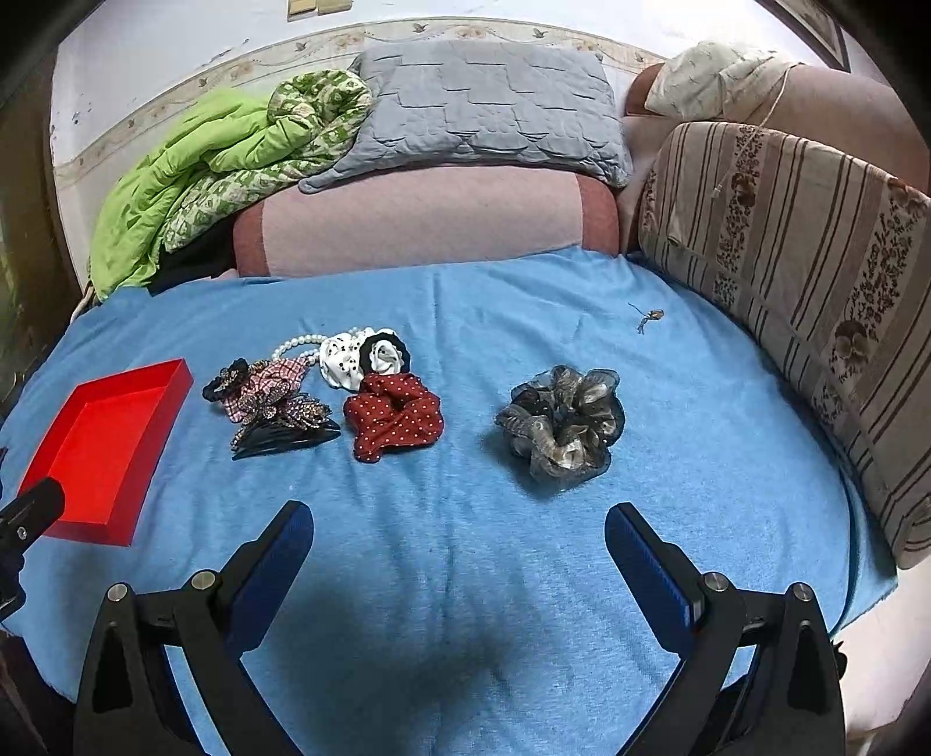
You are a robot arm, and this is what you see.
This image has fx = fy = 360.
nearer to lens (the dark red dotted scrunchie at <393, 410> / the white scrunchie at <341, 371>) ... dark red dotted scrunchie
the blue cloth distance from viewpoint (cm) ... 18.4
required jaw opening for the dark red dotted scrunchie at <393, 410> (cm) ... 7.5
